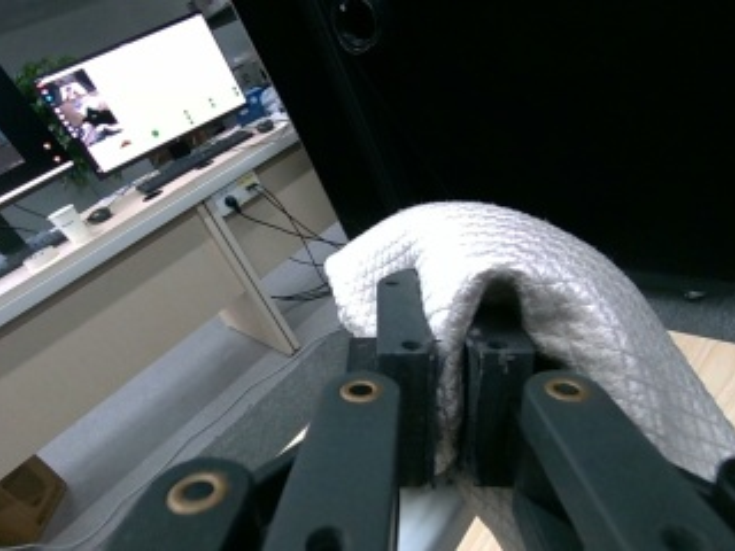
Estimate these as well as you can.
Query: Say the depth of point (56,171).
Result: 175.4 centimeters
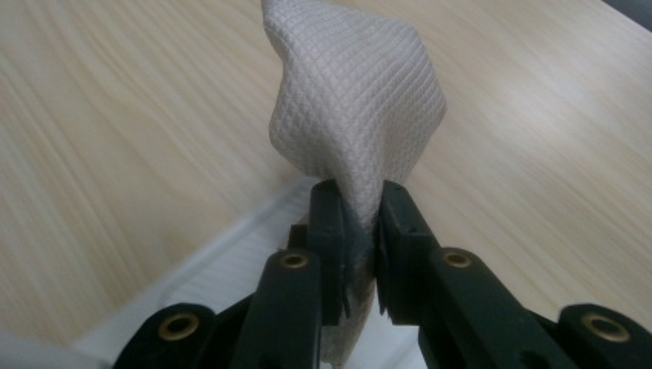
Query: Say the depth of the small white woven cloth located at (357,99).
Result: 8.7 centimeters
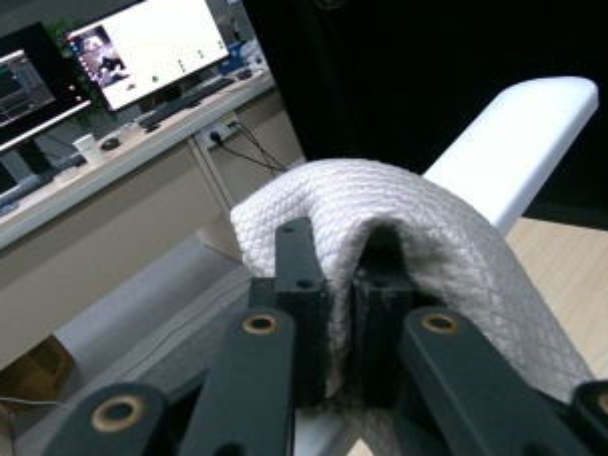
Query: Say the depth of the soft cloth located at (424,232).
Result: 8.8 centimeters
